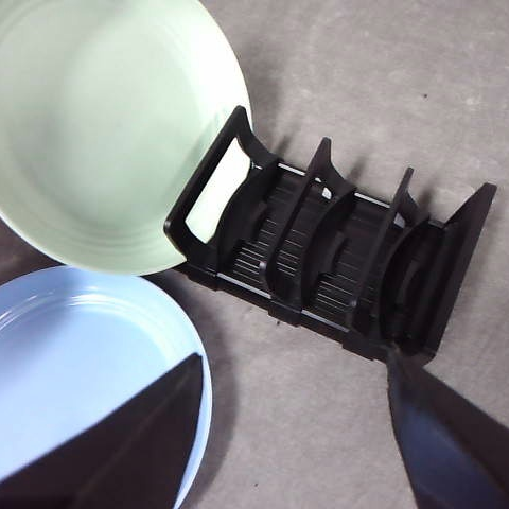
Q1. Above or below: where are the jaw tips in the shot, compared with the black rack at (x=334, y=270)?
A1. Below

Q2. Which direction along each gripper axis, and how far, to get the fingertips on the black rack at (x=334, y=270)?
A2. Right 31 millimetres; down 68 millimetres; forward 221 millimetres

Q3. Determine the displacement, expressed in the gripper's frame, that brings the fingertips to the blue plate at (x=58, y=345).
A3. Left 168 millimetres; down 114 millimetres; forward 194 millimetres

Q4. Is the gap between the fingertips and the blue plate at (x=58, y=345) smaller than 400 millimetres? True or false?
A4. True

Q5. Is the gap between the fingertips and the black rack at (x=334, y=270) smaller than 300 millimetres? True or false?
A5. True

